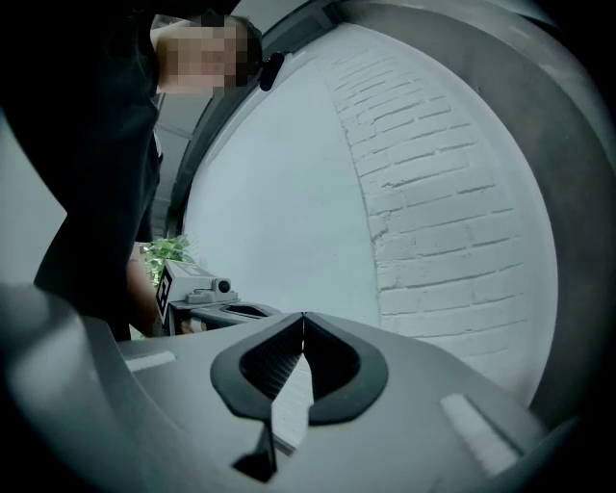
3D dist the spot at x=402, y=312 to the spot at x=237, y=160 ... 123.4 cm
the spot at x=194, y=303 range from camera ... 13.4 cm
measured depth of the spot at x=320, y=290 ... 42.6 cm
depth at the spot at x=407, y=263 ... 29.8 cm
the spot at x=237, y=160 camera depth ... 90.4 cm
